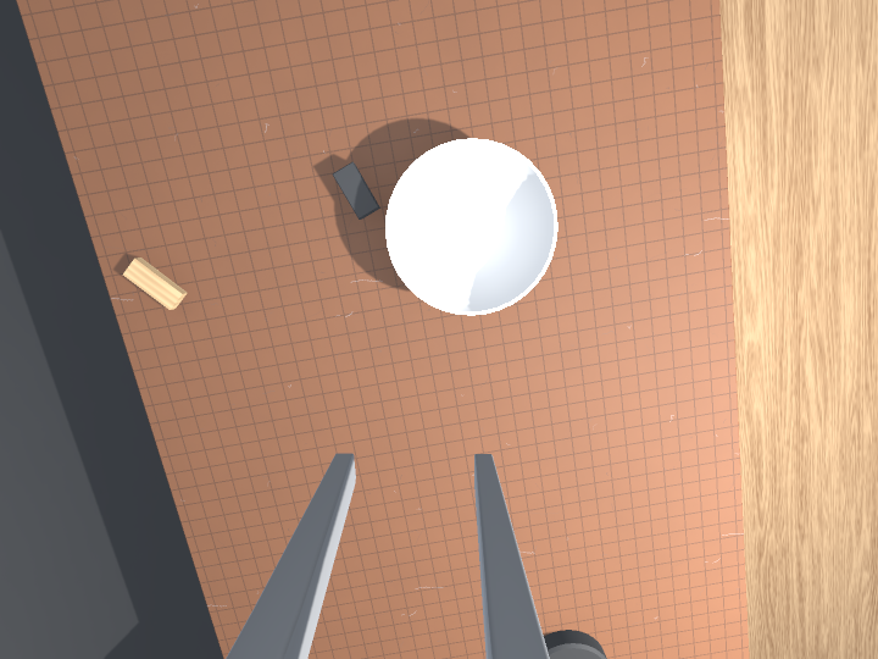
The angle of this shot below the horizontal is 78°.
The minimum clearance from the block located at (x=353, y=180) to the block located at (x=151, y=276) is 167 millimetres.
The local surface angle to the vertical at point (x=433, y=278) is 44°.
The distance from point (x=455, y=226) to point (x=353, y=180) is 95 millimetres.
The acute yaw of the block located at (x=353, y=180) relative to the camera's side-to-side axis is 60°.
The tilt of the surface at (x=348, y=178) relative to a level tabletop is 0°.
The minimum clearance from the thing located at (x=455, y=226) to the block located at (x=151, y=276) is 189 millimetres.
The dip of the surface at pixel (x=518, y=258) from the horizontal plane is 44°.
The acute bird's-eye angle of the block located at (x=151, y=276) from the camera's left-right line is 40°.
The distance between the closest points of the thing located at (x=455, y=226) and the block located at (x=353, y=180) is 19 millimetres.
